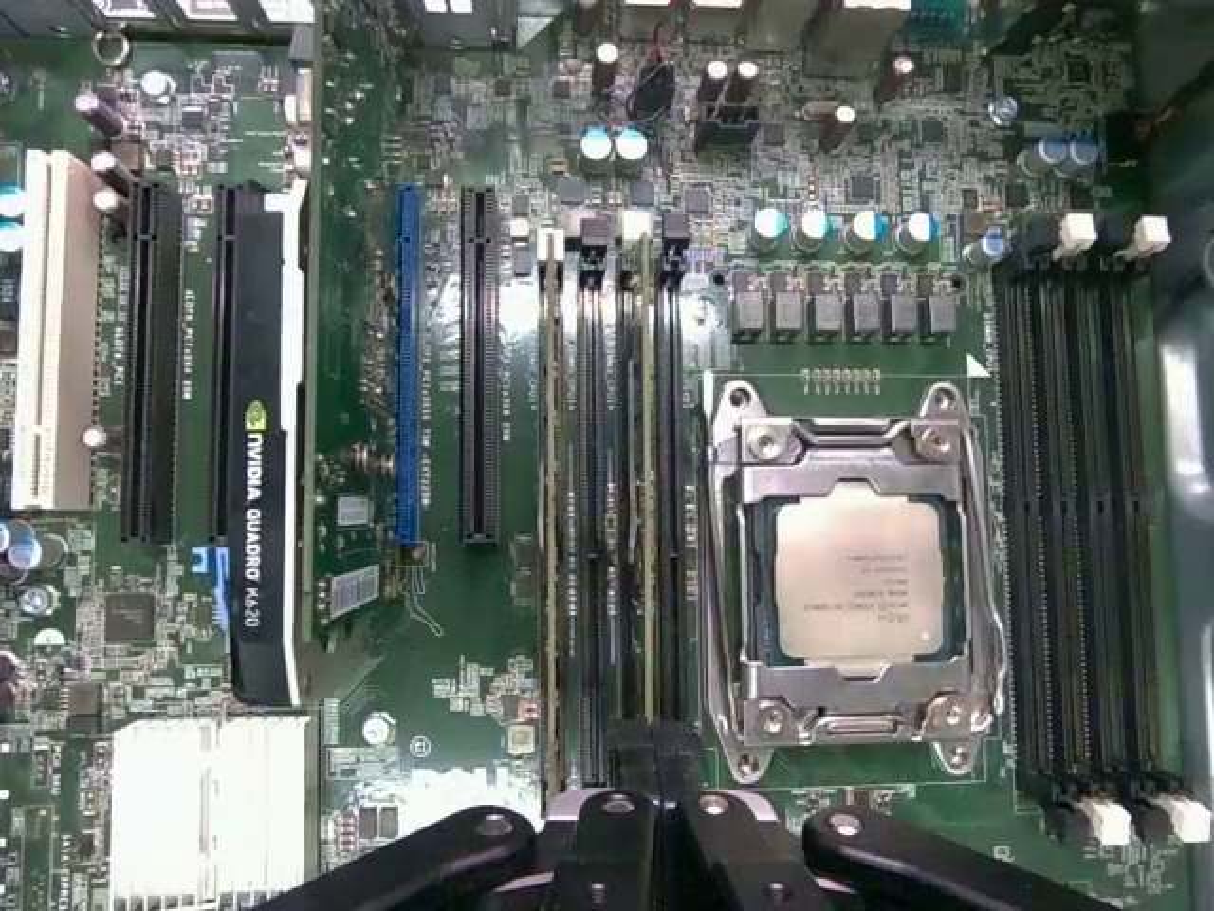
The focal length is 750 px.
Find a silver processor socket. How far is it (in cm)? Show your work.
Pixel: (854, 572)
Opposite edges: (860, 483), (860, 667)
Size in pixels = 667 - 483 = 184 px
Physical size ≈ 4.7 cm
Distance = focal length × physical size / size in pixels = 750 × 4.7 / 184 = 19.2 cm
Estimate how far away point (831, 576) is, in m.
0.189
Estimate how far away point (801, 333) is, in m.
0.198
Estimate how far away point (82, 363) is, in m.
0.182
